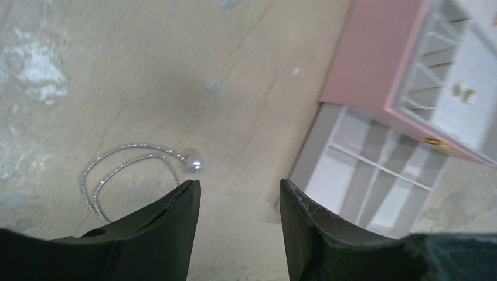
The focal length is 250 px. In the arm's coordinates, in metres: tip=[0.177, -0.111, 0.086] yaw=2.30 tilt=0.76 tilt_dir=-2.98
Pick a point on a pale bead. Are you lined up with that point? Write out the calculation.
Pale bead: at (194, 163)
Spot straight below the gripper: (201, 155)
Gap right in the image ≈ -0.007 m
Gap up in the image ≈ -0.005 m
Image right, in the arm's axes = (cos(yaw), sin(yaw)) = (cos(2.30), sin(2.30)) = (-0.666, 0.746)
Image up, in the arm's axes = (-sin(yaw), cos(yaw)) = (-0.746, -0.666)
Move = gap right × image right + gap up × image up = -0.007 × (-0.666, 0.746) + (-0.005) × (-0.746, -0.666) = (0.008, -0.002) m
Target = tip + move = (0.177, -0.111) + (0.008, -0.002) = (0.185, -0.113) m
Length of the move = √(0.008² + (-0.002)²) = 0.008 m
Lined up (within 0.02 m)? 0.008 < 0.02, so yes
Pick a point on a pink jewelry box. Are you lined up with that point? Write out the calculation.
Pink jewelry box: at (395, 92)
Spot straight below the gripper: (201, 155)
Gap right in the image ≈ 0.124 m
Gap up in the image ≈ 0.054 m
Image right, in the arm's axes = (cos(yaw), sin(yaw)) = (cos(2.30), sin(2.30)) = (-0.666, 0.746)
Image up, in the arm's axes = (-sin(yaw), cos(yaw)) = (-0.746, -0.666)
Move = gap right × image right + gap up × image up = 0.124 × (-0.666, 0.746) + 0.054 × (-0.746, -0.666) = (-0.123, 0.057) m
Target = tip + move = (0.177, -0.111) + (-0.123, 0.057) = (0.054, -0.054) m
Length of the move = √((-0.123)² + 0.057²) = 0.136 m
Lined up (within 0.02 m)? 0.136 ≥ 0.02, so no
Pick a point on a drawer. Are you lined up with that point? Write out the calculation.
Drawer: at (366, 171)
Spot straight below the gripper: (201, 155)
Gap right in the image ≈ 0.183 m
Gap up in the image ≈ -0.034 m
Image right, in the arm's axes = (cos(yaw), sin(yaw)) = (cos(2.30), sin(2.30)) = (-0.666, 0.746)
Image up, in the arm's axes = (-sin(yaw), cos(yaw)) = (-0.746, -0.666)
Move = gap right × image right + gap up × image up = 0.183 × (-0.666, 0.746) + (-0.034) × (-0.746, -0.666) = (-0.097, 0.159) m
Target = tip + move = (0.177, -0.111) + (-0.097, 0.159) = (0.080, 0.048) m
Length of the move = √((-0.097)² + 0.159²) = 0.186 m
Lined up (within 0.02 m)? 0.186 ≥ 0.02, so no
